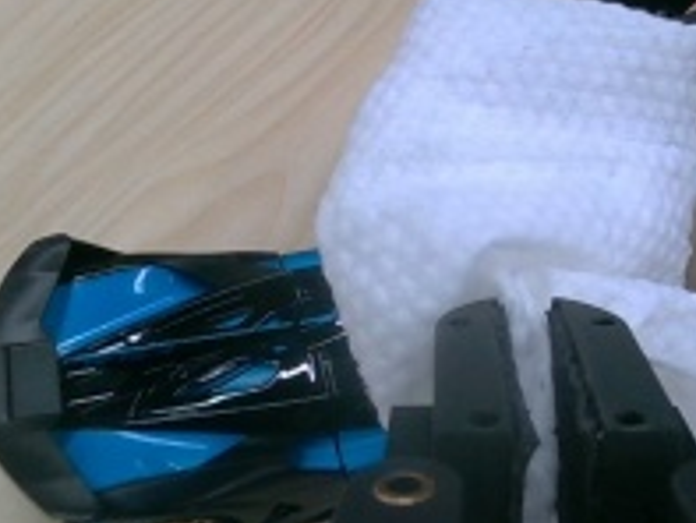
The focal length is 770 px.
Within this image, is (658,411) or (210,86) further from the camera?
(210,86)

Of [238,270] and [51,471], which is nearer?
[51,471]

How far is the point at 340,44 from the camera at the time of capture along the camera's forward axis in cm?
30.3

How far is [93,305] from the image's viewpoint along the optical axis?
0.568 feet

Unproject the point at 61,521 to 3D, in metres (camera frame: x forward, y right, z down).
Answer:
(0.138, -0.049, 0.045)

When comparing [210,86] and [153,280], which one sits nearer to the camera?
[153,280]

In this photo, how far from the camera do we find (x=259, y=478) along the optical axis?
6.06 inches

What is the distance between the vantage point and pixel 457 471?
6.8 cm

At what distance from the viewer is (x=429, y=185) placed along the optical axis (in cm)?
9.6

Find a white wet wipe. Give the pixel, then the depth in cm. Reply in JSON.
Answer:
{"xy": [535, 143], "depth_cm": 10.0}

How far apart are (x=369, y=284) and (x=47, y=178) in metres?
0.167

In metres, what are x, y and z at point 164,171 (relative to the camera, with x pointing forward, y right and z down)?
(0.244, -0.054, -0.027)

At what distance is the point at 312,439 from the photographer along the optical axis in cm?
16.0

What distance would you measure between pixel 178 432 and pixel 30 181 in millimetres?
110

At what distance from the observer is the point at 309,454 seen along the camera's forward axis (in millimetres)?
159

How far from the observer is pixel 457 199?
0.095 meters

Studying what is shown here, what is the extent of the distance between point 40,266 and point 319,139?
0.116 meters
